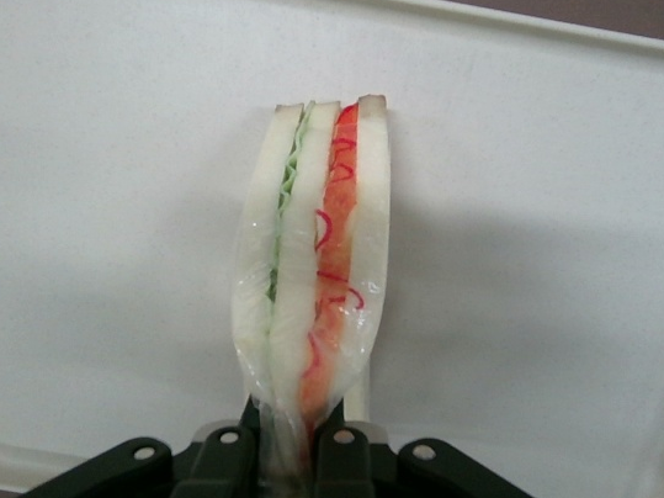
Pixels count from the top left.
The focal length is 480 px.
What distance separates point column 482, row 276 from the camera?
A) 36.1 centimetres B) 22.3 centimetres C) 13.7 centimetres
B
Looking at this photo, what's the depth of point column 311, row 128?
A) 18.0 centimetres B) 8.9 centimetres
A
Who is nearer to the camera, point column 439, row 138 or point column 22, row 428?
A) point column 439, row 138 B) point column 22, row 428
A
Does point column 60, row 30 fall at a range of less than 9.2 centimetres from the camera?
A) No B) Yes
A
